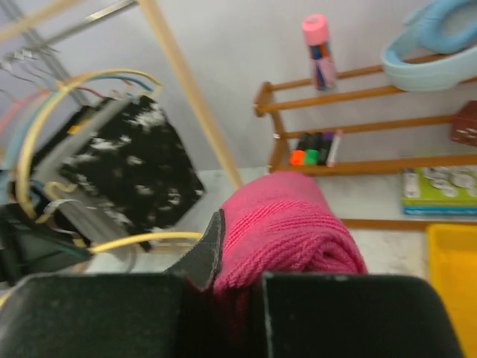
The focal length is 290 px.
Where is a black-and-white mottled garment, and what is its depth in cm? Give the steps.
Location: (133, 164)
Edges: (99, 129), (181, 216)
Apparent size = √((181 − 99)² + (216 − 129)²) = 120 px
Actual size ≈ 25.0 cm
Depth = focal length × actual size ÷ apparent size = 290 × 25.0 ÷ 120 = 60.4 cm
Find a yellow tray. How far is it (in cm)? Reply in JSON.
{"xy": [452, 242], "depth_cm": 53.2}
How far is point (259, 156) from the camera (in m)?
0.920
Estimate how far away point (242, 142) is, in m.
0.897
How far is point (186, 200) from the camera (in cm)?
67.3
